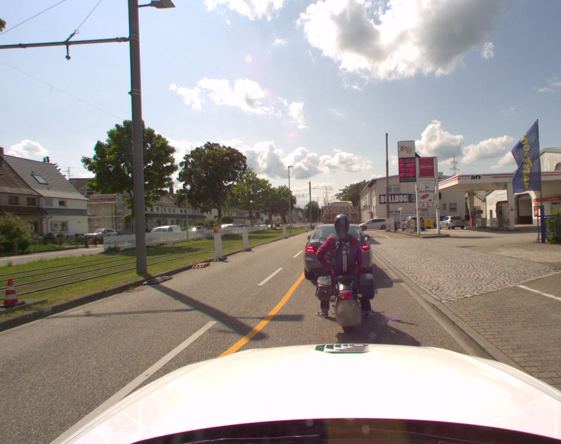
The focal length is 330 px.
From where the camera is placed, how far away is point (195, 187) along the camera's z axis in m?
43.4

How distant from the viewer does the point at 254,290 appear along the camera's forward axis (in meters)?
7.62

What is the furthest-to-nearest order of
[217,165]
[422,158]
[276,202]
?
[276,202] > [217,165] > [422,158]

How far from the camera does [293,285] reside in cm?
827

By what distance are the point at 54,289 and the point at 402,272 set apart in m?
9.37

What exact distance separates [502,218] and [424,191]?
958 centimetres

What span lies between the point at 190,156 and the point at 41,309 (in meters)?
37.4

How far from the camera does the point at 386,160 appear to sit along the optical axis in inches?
1383

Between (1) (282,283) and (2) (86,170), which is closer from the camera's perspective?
(1) (282,283)

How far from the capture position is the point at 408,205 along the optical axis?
46.8 meters

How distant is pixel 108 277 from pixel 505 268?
11985 millimetres

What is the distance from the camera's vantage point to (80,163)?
26094 millimetres

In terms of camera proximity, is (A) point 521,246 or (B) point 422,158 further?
(B) point 422,158

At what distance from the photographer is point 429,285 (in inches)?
271

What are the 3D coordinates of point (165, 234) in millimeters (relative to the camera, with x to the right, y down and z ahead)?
(-9449, 1054, 30136)

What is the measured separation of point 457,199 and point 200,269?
5493 centimetres

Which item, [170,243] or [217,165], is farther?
[217,165]

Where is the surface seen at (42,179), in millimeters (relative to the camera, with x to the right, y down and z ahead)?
(-28050, -5137, 45333)

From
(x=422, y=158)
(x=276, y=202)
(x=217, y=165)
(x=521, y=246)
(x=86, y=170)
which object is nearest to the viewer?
(x=521, y=246)

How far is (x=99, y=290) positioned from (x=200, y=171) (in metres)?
34.1

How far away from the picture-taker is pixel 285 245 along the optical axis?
70.3 ft

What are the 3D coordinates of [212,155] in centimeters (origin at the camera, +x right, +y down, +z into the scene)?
(-767, -781, 4095)

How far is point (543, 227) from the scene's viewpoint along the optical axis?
553 inches
